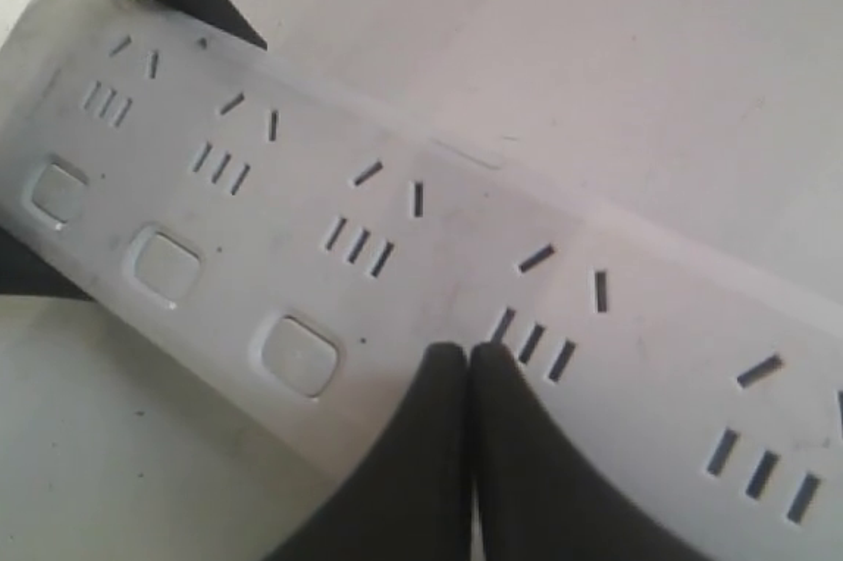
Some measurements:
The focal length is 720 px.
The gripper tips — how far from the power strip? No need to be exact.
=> 5 cm
